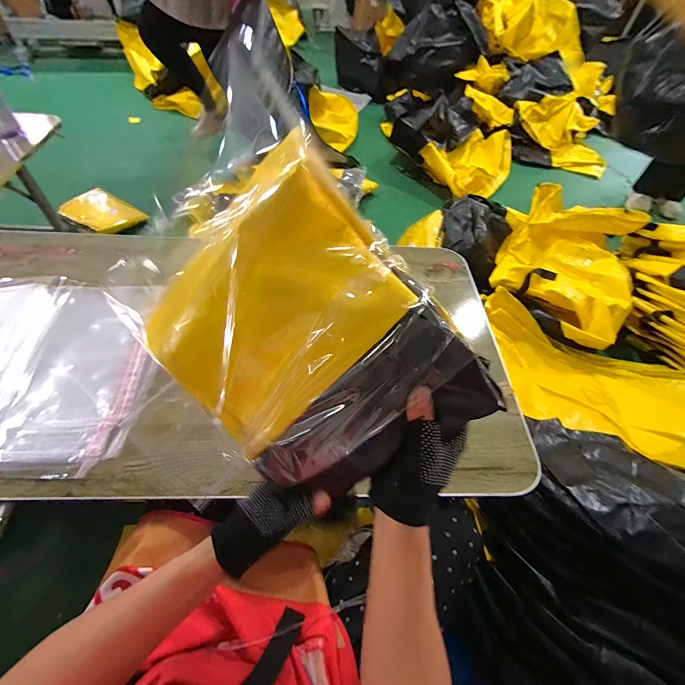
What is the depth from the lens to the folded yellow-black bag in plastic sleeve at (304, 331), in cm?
27.0
